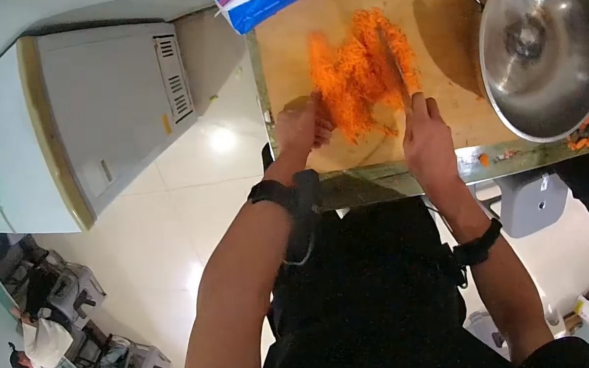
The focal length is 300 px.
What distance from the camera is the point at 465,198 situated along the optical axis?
39.0 centimetres

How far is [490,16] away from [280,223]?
52.7cm

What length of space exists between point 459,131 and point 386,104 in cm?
17.8

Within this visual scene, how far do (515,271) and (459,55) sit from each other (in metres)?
0.409

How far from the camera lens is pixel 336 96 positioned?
1.702ft

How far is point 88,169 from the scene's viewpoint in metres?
0.744

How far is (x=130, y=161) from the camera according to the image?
0.991 meters

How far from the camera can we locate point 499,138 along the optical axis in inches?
22.00

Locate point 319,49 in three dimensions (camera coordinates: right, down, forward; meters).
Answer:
(0.039, -0.232, 0.487)

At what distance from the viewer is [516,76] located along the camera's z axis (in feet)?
1.572

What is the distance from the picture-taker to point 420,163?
0.418 m

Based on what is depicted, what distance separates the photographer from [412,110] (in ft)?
1.396

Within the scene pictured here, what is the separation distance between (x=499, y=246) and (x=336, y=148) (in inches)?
15.03

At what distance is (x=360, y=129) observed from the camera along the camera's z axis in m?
0.586

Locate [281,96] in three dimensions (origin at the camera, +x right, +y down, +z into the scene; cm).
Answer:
(-2.6, -16.0, 54.3)

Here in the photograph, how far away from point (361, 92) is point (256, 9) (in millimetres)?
239

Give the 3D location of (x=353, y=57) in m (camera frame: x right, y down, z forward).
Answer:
(0.099, -0.215, 0.475)
